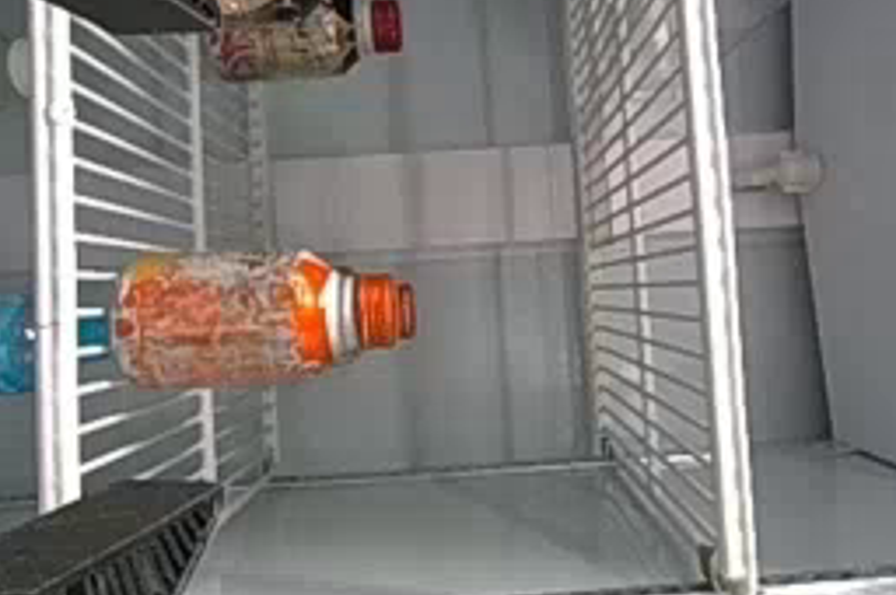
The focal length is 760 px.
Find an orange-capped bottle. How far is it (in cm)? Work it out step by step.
Pixel: (232, 320)
Edges: (264, 257), (264, 383)
Span in pixels = 383 - 257 = 126 px
Actual span ≈ 6.0 cm
Distance = focal length · actual span / span in pixels = 760 · 6.0 / 126 = 36.2 cm
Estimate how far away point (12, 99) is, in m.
0.499
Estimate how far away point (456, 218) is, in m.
0.657
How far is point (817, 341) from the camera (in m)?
0.674
